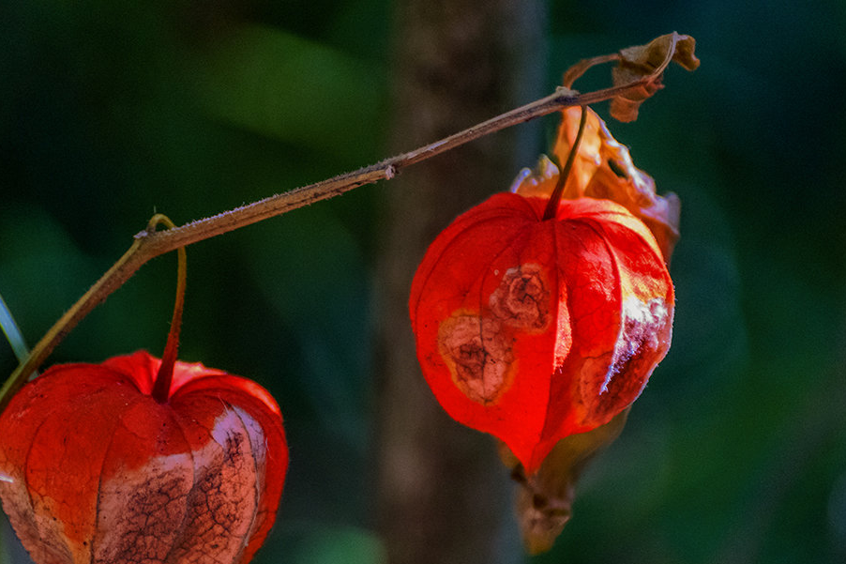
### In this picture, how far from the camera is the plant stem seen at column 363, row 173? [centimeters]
20.9 cm

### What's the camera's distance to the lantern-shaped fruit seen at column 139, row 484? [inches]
8.4 in

